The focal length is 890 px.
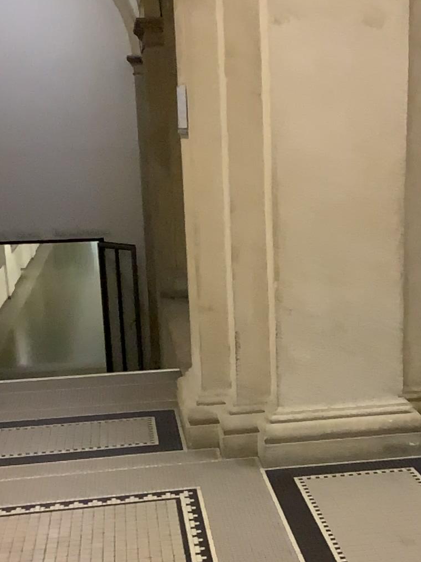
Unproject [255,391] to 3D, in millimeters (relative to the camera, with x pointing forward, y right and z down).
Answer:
(4384, 220, 544)

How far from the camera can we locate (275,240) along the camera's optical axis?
4.18 meters

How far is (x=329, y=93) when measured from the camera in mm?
4067

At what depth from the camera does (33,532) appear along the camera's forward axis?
3640 millimetres

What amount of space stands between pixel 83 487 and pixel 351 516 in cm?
126

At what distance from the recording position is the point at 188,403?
480 cm

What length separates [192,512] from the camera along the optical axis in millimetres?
3780

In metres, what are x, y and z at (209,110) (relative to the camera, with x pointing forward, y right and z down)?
(4.41, 0.00, -0.83)

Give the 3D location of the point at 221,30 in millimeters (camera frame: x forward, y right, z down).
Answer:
(4226, 56, -1155)

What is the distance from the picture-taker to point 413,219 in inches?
173

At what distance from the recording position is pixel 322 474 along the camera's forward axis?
13.5ft

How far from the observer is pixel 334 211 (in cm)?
416

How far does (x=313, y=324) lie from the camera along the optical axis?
4240mm
